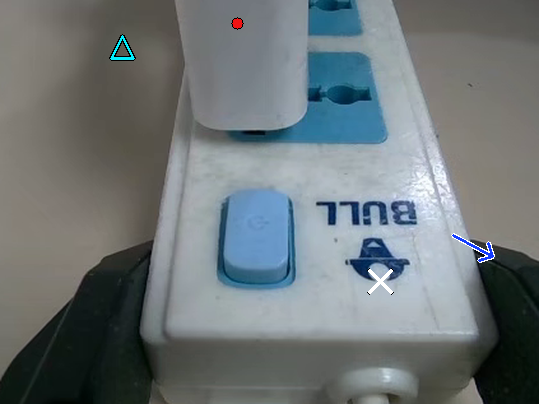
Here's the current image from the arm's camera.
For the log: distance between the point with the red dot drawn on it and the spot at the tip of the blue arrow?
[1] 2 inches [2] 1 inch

[1] 2 inches

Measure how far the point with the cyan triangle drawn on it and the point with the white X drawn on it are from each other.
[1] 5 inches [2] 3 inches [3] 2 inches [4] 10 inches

[1] 5 inches

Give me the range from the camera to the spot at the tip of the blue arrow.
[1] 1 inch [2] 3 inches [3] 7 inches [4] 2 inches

[2] 3 inches

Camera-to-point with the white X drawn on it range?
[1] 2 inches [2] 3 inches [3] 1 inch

[2] 3 inches

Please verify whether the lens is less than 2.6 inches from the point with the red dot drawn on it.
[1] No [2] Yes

[1] No

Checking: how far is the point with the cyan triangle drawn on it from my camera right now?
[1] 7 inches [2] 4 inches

[1] 7 inches

